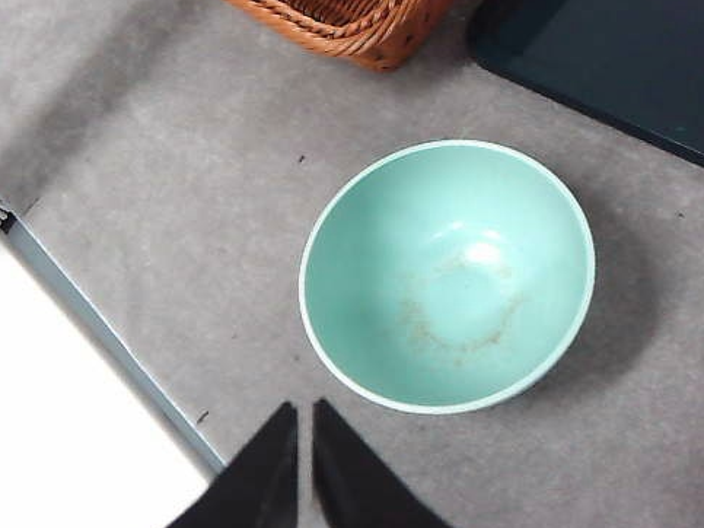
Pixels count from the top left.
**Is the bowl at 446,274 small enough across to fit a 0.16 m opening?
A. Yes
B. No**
A. Yes

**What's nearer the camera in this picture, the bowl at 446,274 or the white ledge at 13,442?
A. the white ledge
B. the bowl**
B. the bowl

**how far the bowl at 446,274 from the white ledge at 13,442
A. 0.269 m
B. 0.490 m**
A. 0.269 m

